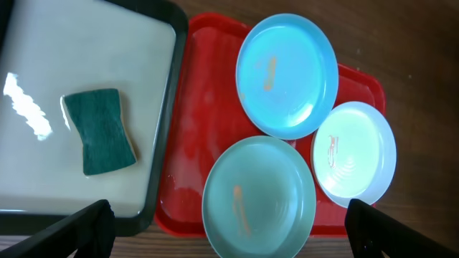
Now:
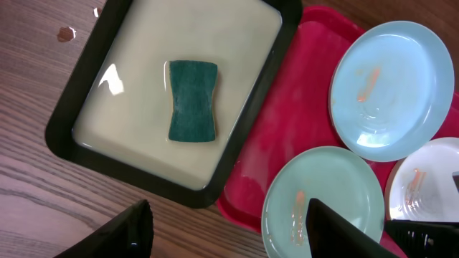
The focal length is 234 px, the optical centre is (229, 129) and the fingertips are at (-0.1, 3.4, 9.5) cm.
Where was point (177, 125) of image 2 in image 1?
[90, 158]
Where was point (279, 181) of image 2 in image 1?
[212, 183]
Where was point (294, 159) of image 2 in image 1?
[220, 158]
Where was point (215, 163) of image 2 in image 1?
[145, 184]
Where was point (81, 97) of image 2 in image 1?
out of view
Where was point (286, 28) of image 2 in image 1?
[179, 39]
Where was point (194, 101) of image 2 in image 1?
[102, 131]
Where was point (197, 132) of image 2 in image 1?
[114, 160]
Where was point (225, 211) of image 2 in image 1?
[167, 228]
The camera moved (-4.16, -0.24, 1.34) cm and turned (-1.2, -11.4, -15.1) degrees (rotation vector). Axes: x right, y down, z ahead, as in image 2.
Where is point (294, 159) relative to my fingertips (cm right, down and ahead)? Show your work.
Same point in image 1: (220, 158)
Lens distortion: small
Without the rotation = (220, 158) rotated by (1.2, 11.4, 15.1) degrees = (260, 156)
Shift in x = 260 − 294 = -34 px
Pixels from centre = 260 − 229 = 31 px
Depth = (focal length × move right − pixels from centre × move ahead) / shift = (234 × (-4.16) − 31 × 1.34) / (-34) = (-973.44 − 41.54) / (-34) = -1014.98 / (-34) = 29.9 cm
Right of the camera = (x − centre x) × depth / focal length = (294 − 229) × 29.9 / 234 = 8.3 cm
Down from the camera = (y − centre y) × depth / focal length = (159 − 129) × 29.9 / 234 = 3.8 cm
From the fingertips = (right, down, depth) − fingertips = (8.3, 3.8, 29.9) − (-0.1, 3.4, 9.5) = (8.4, 0.4, 20.4) cm
Would closing now pinch that exact spot? no
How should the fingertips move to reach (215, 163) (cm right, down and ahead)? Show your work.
Same point in image 1: (145, 184)
Lens distortion: small
Without the rotation = (145, 184) rotated by (1.2, 11.4, 15.1) degrees = (184, 160)
Shift in x = 184 − 215 = -31 px
Pixels from centre = 184 − 229 = -45 px
Depth = (focal length × move right − pixels from centre × move ahead) / shift = (234 × (-4.16) − (-45) × 1.34) / (-31) = (-973.44 − (-60.3)) / (-31) = -913.14 / (-31) = 29.5 cm
Right of the camera = (x − centre x) × depth / focal length = (215 − 229) × 29.5 / 234 = -1.8 cm
Down from the camera = (y − centre y) × depth / focal length = (163 − 129) × 29.5 / 234 = 4.3 cm
From the fingertips = (right, down, depth) − fingertips = (-1.8, 4.3, 29.5) − (-0.1, 3.4, 9.5) = (-1.7, 0.9, 20.0) cm
Would closing now pinch that exact spot? no
